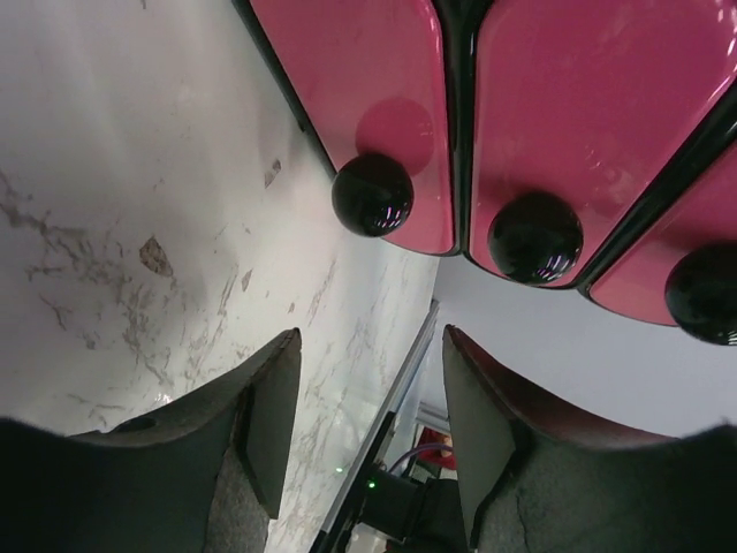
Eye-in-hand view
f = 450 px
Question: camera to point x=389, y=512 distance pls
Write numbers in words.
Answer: fifty centimetres

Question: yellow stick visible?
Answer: no

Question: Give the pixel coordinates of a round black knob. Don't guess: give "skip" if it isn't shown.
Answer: x=373, y=194

